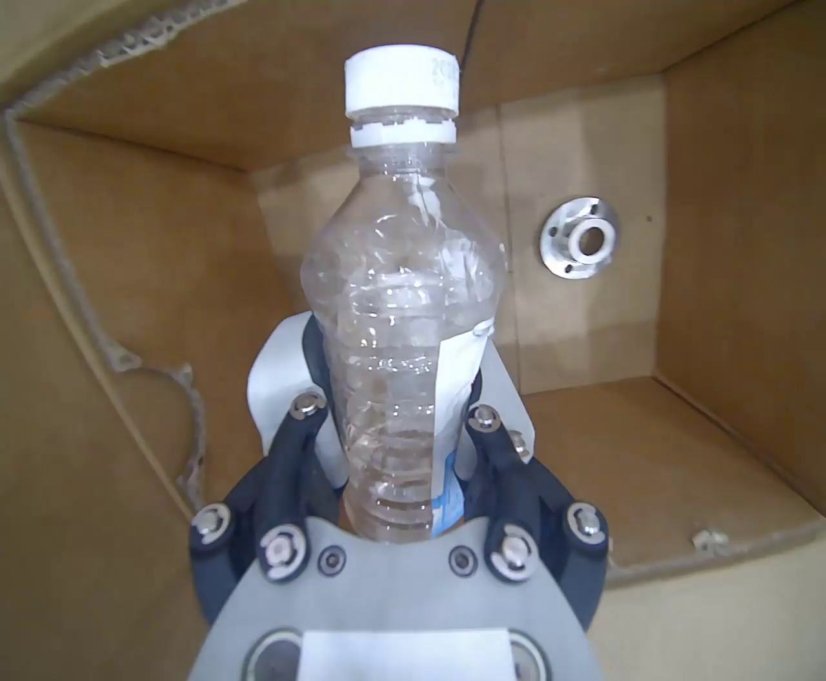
(1) width of the round metal flange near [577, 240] less than 0.02 m?
Solution: No
(2) To reach the round metal flange, which way would the white cap near [382, 77] need to slide across the image, right or left?
Solution: Right
(3) The round metal flange is where the bottle has to end up. Which way does it move, left or right?
Solution: Right
